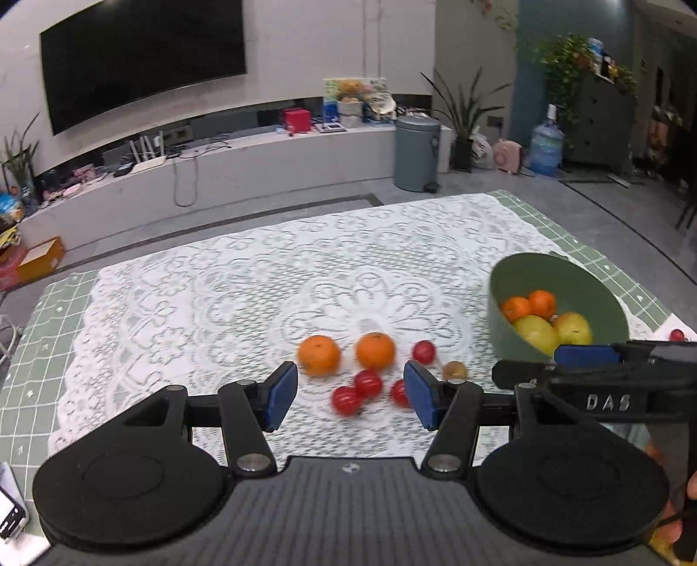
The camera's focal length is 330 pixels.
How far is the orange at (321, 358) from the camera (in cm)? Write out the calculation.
Real size ≈ 4.5 cm
Endpoints: (307, 338), (331, 372)
Size in pixels = √((331 − 307)² + (372 − 338)²) = 42 px
Distance from the camera = focal length × real size ÷ size in pixels = 330 × 4.5 ÷ 42 = 35.4 cm
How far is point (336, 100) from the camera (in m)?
1.699
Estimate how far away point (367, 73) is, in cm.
167.6
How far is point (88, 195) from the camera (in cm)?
129.7
